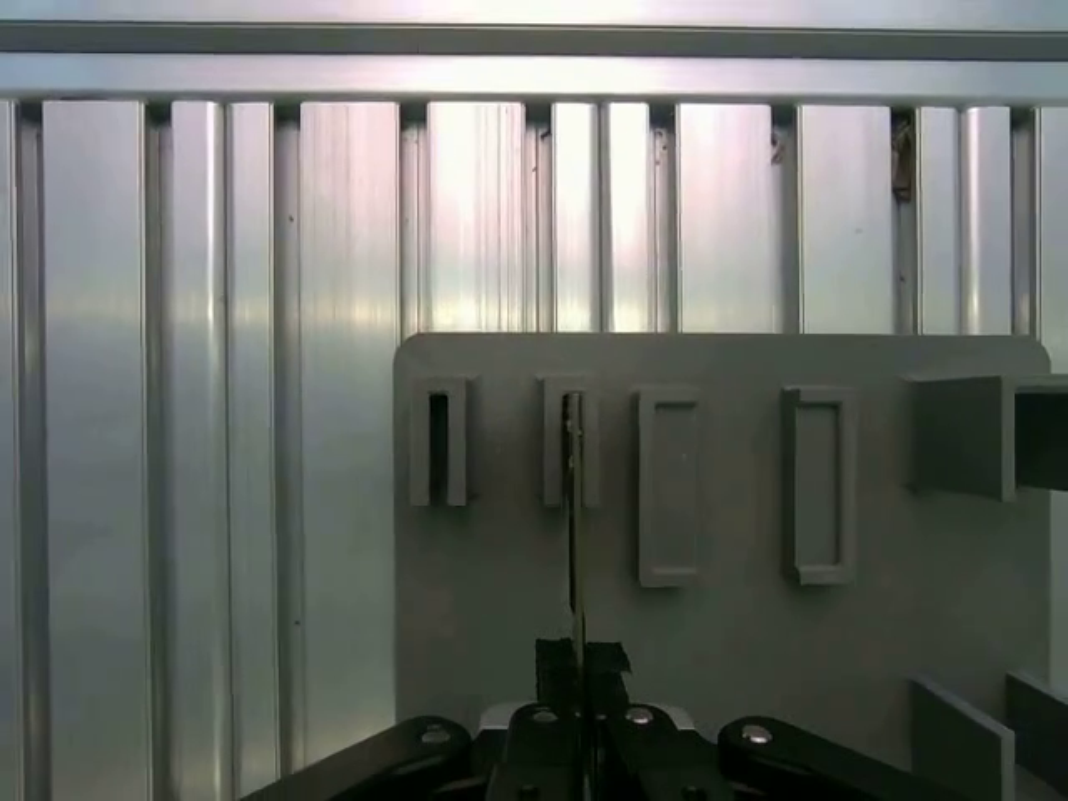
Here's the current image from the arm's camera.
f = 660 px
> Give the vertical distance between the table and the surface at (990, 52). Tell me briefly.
Measured up from the table, the surface at (990, 52) is at 0.0 in.
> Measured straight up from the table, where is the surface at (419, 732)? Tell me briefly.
Relative to the table, the height of the surface at (419, 732) is 4.1 in.
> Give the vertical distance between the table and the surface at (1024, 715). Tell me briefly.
The surface at (1024, 715) is 0.6 in above the table.
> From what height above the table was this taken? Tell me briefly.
The lens's height over the table is 8.2 in.
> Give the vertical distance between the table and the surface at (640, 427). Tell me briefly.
Measured up from the table, the surface at (640, 427) is at 0.7 in.
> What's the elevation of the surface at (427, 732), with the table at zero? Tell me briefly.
Relative to the table, the height of the surface at (427, 732) is 4.1 in.
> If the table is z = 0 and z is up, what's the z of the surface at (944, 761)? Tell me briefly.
Measured up from the table, the surface at (944, 761) is at 1.0 in.
